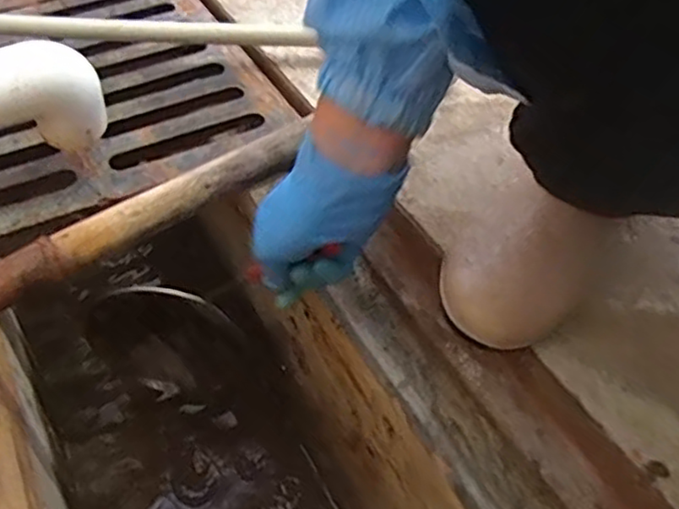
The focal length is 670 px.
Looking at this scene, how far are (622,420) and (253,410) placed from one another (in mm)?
424

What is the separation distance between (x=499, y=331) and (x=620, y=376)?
0.255 ft

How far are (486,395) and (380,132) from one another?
8.24 inches

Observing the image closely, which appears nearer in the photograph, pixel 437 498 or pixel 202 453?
pixel 437 498

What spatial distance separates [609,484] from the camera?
1.543ft

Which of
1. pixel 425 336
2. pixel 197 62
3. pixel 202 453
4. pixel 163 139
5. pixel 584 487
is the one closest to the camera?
pixel 584 487

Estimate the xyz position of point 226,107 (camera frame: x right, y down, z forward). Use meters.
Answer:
(-0.109, -0.141, 0.625)

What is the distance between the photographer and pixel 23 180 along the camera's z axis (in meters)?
0.535

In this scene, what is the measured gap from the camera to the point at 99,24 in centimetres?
62.6

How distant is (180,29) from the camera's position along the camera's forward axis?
63.9 centimetres

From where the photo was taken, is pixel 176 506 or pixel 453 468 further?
pixel 176 506

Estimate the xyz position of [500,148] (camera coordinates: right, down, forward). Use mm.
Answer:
(130, -93, 609)

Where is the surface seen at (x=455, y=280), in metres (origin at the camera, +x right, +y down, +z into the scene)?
(0.073, 0.016, 0.487)

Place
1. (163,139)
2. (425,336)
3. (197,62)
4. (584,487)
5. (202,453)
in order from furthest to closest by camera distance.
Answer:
1. (202,453)
2. (197,62)
3. (163,139)
4. (425,336)
5. (584,487)

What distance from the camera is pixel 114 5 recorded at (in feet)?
2.416

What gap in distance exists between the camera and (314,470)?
75.0 cm

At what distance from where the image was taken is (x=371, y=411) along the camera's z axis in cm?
54.0

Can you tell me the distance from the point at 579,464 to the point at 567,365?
60 millimetres

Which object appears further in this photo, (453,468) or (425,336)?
(425,336)

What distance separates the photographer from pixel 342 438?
0.632 m

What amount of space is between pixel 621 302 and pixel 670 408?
7.6 centimetres

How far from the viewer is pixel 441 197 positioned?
22.32 inches

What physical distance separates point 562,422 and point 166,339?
1.394ft
